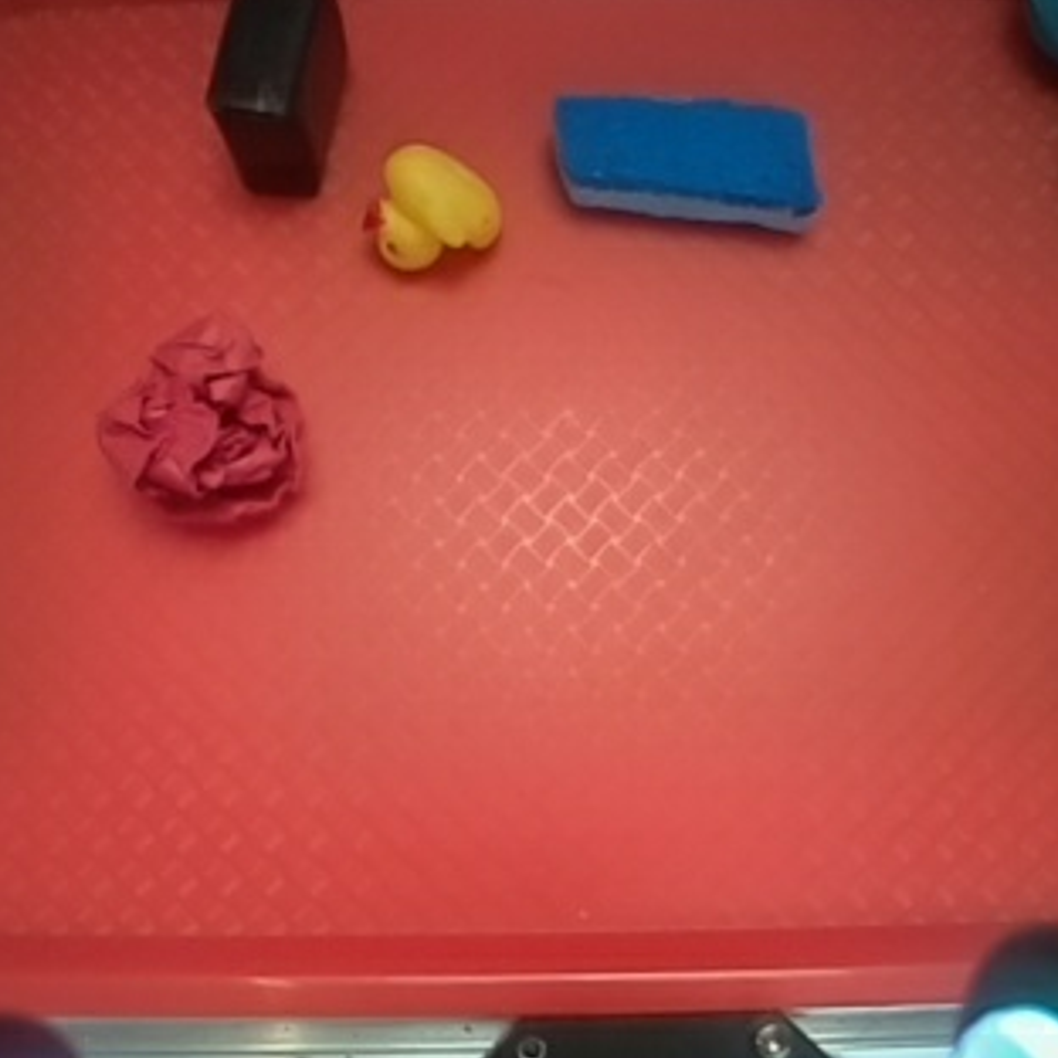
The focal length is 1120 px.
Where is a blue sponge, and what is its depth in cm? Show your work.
Location: (686, 157)
Edges: (556, 144), (815, 172)
Size in pixels = sqrt((815 - 556)^2 + (172 - 144)^2) = 261 px
Real size: about 6.9 cm
Distance = focal length * real size / size in pixels = 1120 * 6.9 / 261 = 29.6 cm
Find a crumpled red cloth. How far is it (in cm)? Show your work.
Location: (201, 425)
Edges: (150, 356), (264, 516)
Size in pixels = sqrt((264 - 150)^2 + (516 - 356)^2) = 196 px
Real size: about 4.7 cm
Distance = focal length * real size / size in pixels = 1120 * 4.7 / 196 = 26.9 cm
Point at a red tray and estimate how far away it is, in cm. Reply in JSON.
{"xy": [645, 747], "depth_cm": 29.3}
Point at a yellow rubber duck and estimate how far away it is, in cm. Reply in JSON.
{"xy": [435, 208], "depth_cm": 28.1}
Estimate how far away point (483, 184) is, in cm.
28.9
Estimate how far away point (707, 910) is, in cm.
28.9
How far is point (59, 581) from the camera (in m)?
0.29
